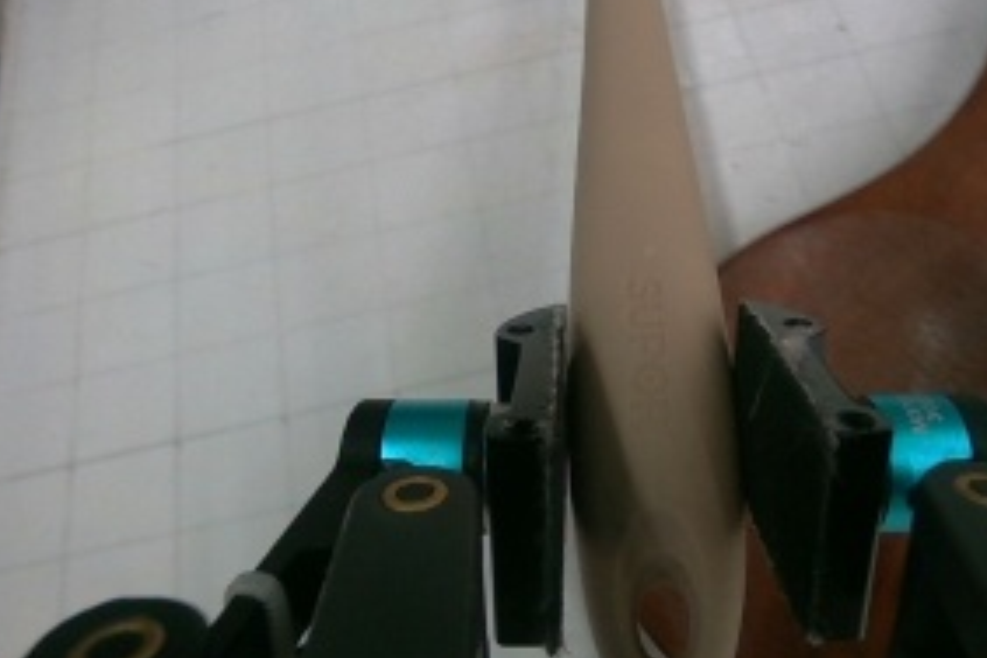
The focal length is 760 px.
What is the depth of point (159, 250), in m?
0.178
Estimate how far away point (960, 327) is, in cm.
13.3
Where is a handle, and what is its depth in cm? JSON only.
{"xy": [652, 467], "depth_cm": 8.6}
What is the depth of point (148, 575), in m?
0.149
